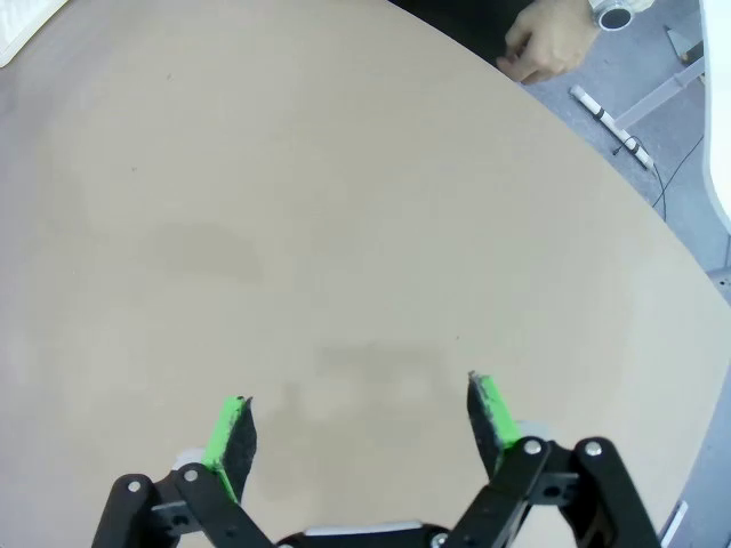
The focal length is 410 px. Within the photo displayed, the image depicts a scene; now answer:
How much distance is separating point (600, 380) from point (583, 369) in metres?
0.023

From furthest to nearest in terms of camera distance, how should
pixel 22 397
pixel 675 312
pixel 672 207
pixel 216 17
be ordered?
pixel 672 207, pixel 675 312, pixel 216 17, pixel 22 397

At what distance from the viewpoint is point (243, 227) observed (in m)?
0.268

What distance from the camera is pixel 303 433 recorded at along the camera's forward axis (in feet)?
0.844

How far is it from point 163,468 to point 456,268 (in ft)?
0.812

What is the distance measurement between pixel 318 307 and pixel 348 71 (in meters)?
0.186

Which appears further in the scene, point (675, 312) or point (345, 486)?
point (675, 312)

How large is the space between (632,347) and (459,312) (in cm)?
17.5

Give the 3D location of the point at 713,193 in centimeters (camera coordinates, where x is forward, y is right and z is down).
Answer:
(36.7, 42.1, -10.7)

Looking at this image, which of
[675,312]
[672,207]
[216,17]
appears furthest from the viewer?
[672,207]

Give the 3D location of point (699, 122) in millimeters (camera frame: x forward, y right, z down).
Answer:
(1356, 1533, -733)

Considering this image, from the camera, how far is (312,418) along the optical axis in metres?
0.260

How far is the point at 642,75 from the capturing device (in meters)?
1.313

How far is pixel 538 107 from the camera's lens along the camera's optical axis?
324 millimetres

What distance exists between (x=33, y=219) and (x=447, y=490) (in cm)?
36.9

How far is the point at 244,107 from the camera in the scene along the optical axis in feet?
0.917

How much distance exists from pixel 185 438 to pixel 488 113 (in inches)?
13.22

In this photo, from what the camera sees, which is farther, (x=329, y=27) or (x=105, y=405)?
(x=329, y=27)

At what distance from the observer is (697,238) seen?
1.226m

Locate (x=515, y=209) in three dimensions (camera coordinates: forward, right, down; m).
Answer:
(0.305, 0.116, -0.056)

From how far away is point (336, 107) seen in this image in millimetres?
291

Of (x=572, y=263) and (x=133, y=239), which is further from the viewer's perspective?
(x=572, y=263)

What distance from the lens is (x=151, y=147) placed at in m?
0.264
